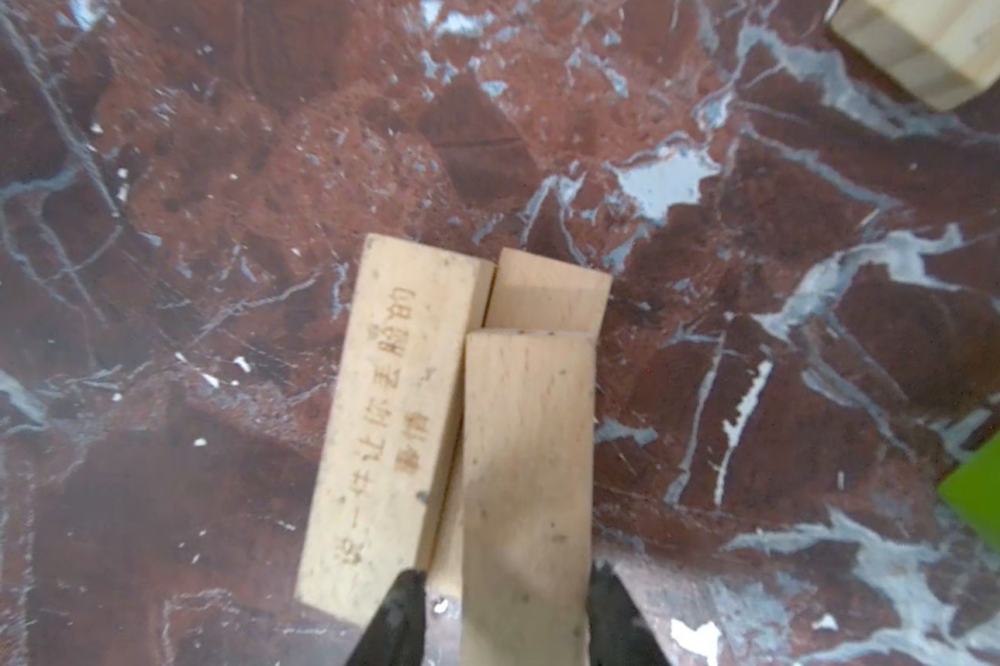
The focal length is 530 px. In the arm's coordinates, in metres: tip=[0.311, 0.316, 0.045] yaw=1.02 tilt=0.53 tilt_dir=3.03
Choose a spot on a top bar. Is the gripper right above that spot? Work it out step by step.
Top bar: pixel (524, 512)
Spot straight below the gripper: (503, 572)
Gap right in the picture ≈ 0.005 m
Gap up in the picture ≈ 0.011 m
Picture right, in the arm's axes = (cos(yaw), sin(yaw)) = (cos(1.02), sin(1.02)) = (0.523, 0.852)
Picture up, in the arm's axes = (-sin(yaw), cos(yaw)) = (-0.852, 0.523)
Move = gap right · picture right + gap up · picture up = 0.005 · (0.523, 0.852) + 0.011 · (-0.852, 0.523) = (-0.007, 0.010) m
Goal = tip + move = (0.311, 0.316) + (-0.007, 0.010) = (0.304, 0.326) m
Distance to move = √((-0.007)² + 0.010²) = 0.012 m
Lined up (within 0.02 m)? 0.012 < 0.02, so yes
